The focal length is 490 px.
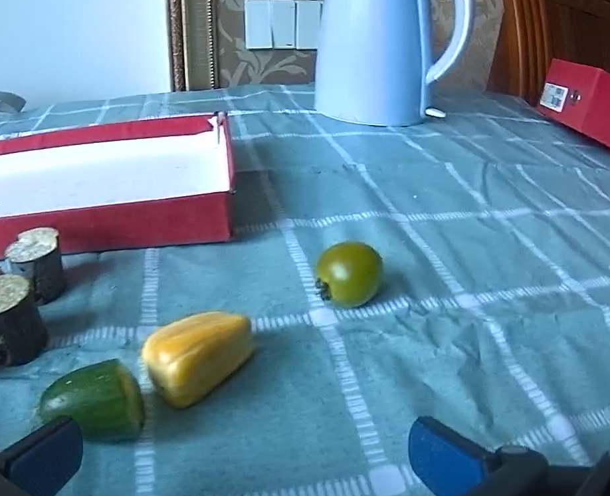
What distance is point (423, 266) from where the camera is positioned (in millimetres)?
308

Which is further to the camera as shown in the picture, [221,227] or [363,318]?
[221,227]

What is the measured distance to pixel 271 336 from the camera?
24.0 cm

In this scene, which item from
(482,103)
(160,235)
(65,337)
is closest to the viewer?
(65,337)

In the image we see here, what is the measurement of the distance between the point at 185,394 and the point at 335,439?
0.063m

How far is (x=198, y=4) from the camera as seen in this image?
0.743 m

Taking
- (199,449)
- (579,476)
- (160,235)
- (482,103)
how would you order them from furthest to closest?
(482,103)
(160,235)
(199,449)
(579,476)

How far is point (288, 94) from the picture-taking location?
701mm

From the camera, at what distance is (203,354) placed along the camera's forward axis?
19.1 centimetres

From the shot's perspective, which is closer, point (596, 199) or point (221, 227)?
point (221, 227)

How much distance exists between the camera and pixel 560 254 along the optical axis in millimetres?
335

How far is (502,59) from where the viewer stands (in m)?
0.915

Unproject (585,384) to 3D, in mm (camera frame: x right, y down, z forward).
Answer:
(147, 65, 219)

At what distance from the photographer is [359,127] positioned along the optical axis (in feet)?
1.882

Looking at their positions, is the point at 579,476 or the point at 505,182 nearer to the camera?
the point at 579,476

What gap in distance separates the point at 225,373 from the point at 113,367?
0.049 m

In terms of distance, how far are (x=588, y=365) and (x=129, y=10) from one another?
2.711ft

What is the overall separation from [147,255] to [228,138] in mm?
138

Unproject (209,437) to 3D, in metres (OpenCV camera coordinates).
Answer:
(-0.037, 0.075, 0.184)

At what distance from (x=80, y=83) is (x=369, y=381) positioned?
0.788 metres

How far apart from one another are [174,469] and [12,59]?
2.768 ft

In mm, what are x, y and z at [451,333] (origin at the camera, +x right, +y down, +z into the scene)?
(75, 42, 243)

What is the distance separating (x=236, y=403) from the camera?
201 mm
